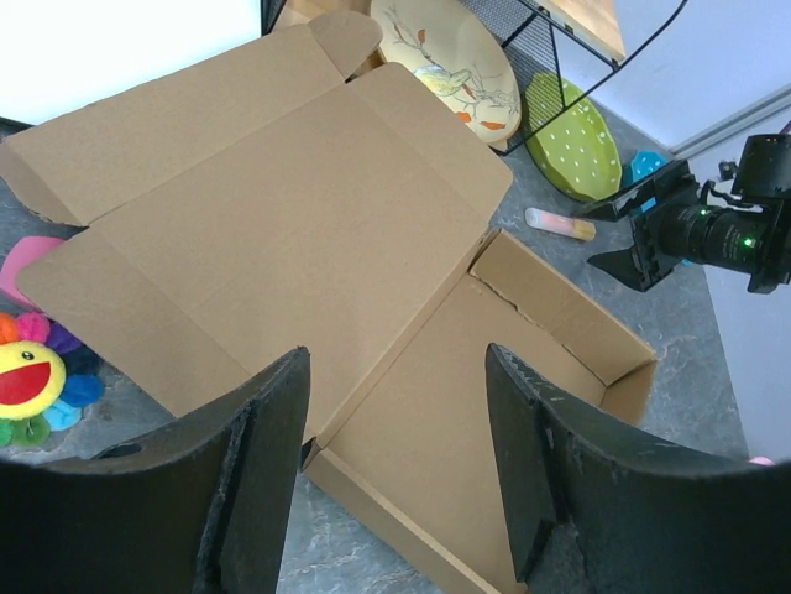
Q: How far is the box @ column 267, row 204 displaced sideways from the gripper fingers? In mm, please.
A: 92 mm to the left
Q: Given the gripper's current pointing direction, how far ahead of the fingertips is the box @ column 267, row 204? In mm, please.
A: 184 mm
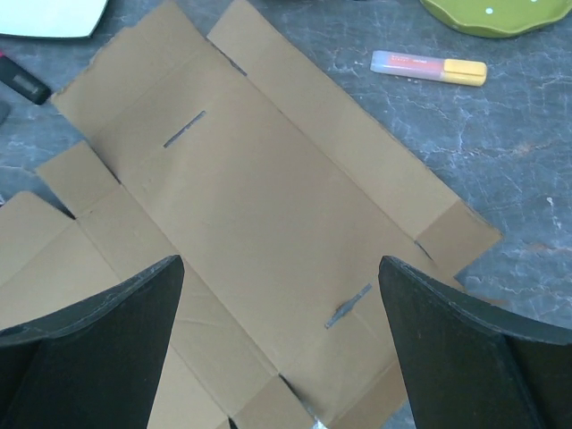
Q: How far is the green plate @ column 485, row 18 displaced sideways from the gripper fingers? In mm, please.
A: 218 mm to the right
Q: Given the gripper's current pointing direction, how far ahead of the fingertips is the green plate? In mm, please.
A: 316 mm
